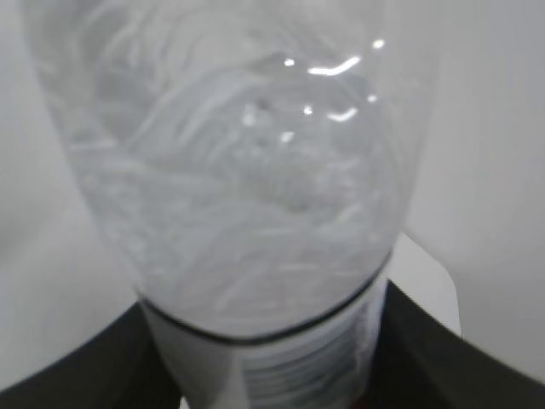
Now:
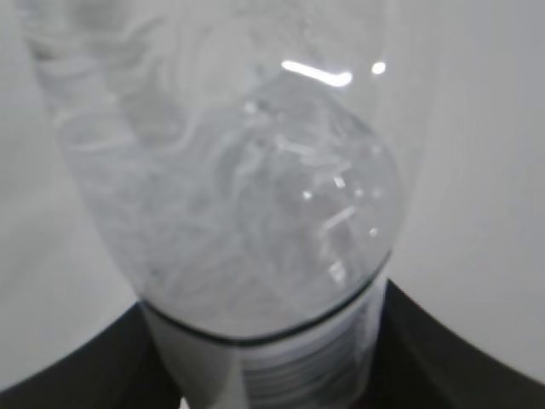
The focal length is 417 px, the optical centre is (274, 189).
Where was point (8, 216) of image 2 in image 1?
[104, 315]
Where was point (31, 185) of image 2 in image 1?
[115, 281]
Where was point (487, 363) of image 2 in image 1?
on the gripper
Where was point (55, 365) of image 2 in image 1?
on the gripper
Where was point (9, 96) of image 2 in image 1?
[72, 214]
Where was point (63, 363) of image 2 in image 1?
on the gripper
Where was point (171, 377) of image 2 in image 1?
on the gripper
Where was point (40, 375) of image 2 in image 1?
on the gripper
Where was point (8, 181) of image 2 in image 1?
[95, 285]
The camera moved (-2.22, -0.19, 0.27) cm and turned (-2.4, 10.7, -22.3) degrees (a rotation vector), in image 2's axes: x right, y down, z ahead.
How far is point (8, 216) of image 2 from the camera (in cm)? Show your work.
Match in image 1: (104, 315)
Lens distortion: small
Without the rotation = (104, 315) rotated by (2.4, -10.7, 22.3) degrees = (-29, 212)
Parallax in x = -29 - 8 = -37 px
Pixels from centre = -29 - 274 = -303 px
Depth = (focal length · move right - pixels from centre · move ahead) / parallax = (417 · (-2.22) - (-303) · 0.27) / (-37) = (-925.74 - (-81.81)) / (-37) = -843.93 / (-37) = 22.8 cm
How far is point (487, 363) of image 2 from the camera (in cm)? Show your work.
Match in image 1: it moves with the camera, so can't triangulate
Depth ≈ 7.0 cm
